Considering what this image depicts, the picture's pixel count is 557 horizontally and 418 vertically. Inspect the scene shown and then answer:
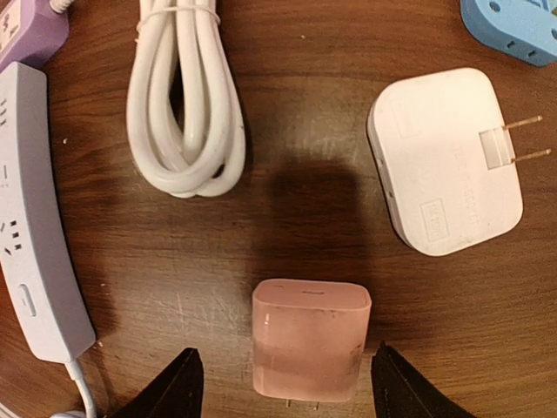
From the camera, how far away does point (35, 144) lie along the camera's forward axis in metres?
0.120

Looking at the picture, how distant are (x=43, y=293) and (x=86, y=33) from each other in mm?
147

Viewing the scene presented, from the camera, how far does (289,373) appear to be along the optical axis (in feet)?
0.312

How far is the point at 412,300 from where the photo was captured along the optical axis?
0.114 meters

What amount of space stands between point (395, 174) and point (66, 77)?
0.182m

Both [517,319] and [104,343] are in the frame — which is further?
[104,343]

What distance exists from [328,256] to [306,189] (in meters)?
0.028

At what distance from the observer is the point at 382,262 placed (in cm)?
11.5

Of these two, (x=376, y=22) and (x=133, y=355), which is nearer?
(x=376, y=22)

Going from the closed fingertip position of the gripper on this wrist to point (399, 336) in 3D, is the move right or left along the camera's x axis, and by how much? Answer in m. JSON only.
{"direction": "right", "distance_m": 0.050}

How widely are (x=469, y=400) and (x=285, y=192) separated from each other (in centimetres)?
14.8

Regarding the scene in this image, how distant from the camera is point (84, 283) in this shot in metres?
0.138

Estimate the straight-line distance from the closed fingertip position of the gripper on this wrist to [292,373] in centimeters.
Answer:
0.6

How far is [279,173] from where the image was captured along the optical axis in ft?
0.386

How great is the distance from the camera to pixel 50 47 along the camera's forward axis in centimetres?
12.4

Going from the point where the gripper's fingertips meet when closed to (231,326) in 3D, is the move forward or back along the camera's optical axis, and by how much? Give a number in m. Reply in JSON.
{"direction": "forward", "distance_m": 0.034}

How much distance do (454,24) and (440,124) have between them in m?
0.059

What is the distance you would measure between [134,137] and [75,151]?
78 millimetres

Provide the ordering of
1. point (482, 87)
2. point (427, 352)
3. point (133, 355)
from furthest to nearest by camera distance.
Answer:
1. point (133, 355)
2. point (427, 352)
3. point (482, 87)

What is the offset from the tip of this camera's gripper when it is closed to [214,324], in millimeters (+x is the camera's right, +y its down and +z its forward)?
(-33, 0, 35)

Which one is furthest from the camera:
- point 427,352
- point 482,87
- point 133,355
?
point 133,355

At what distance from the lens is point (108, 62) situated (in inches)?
4.93

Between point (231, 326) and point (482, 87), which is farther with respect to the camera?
point (231, 326)

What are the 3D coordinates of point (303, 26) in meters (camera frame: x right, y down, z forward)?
(0.009, -0.078, 0.111)

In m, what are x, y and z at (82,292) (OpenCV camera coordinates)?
(-0.116, 0.049, 0.139)

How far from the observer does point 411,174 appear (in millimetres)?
95

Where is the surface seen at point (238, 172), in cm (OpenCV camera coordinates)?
(-1.5, -1.2, 10.0)
